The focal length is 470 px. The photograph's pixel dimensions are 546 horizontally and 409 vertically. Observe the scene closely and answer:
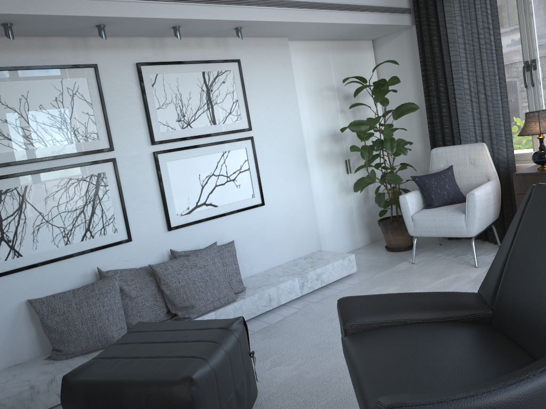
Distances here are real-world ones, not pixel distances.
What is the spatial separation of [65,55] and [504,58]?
3123 millimetres

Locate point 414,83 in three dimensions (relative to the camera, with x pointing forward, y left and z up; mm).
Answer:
(4265, -1278, 924)

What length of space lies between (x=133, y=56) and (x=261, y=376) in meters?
2.04

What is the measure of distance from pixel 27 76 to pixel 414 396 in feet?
8.10

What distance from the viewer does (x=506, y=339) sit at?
1540 millimetres

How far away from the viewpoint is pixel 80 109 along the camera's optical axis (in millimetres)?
2745

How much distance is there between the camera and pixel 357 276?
3.53 m

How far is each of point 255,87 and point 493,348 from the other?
8.35 feet

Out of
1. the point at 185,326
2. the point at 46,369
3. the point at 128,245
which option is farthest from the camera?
the point at 128,245

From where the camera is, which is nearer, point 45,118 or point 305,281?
point 45,118

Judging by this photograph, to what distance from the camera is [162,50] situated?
3089 mm

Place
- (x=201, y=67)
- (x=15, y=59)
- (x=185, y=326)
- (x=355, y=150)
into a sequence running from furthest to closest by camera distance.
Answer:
1. (x=355, y=150)
2. (x=201, y=67)
3. (x=15, y=59)
4. (x=185, y=326)

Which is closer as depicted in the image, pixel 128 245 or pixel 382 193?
pixel 128 245

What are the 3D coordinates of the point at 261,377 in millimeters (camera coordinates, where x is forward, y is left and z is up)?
(2248, 57, -916)

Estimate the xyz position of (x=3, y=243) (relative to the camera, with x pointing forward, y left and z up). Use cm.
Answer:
(249, 142, -30)

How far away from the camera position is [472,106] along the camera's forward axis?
3.72 metres

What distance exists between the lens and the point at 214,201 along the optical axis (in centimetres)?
328

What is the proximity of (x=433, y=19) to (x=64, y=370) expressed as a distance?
11.8ft

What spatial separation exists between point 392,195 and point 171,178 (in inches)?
82.8

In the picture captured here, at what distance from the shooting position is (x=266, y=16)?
10.3 feet

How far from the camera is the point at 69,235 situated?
2691 millimetres

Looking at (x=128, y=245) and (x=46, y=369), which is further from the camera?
(x=128, y=245)

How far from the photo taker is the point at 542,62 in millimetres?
3436
